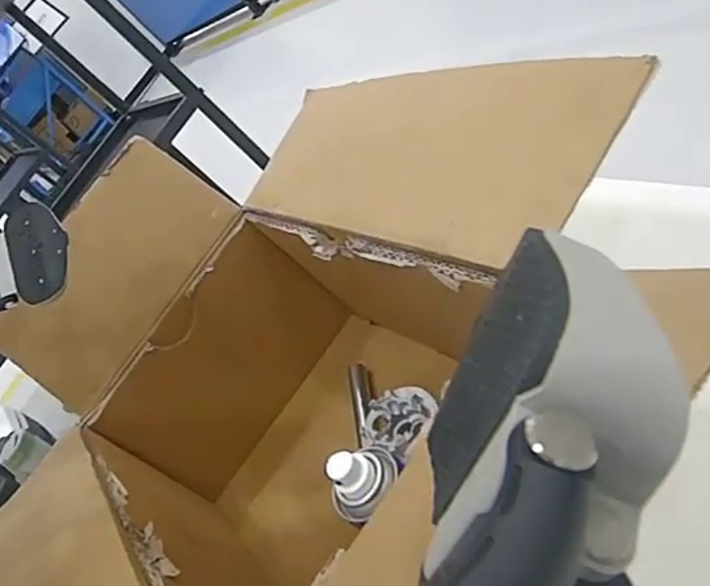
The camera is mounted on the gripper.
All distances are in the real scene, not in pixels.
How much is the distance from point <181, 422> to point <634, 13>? 159 cm
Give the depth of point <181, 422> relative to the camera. 55 cm
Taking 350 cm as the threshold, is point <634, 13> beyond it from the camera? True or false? false
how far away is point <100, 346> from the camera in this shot 51 cm
